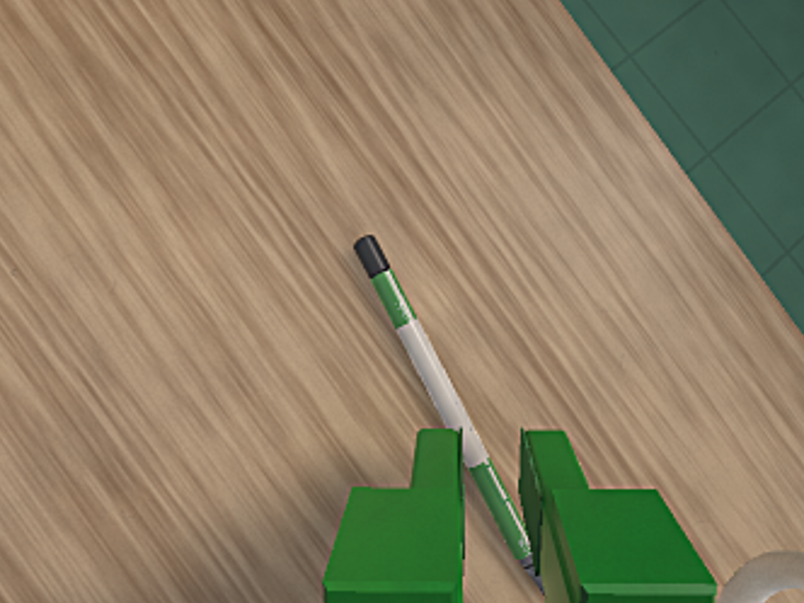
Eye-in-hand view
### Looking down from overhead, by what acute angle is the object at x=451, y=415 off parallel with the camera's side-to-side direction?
about 63 degrees

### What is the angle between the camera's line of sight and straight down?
about 5 degrees

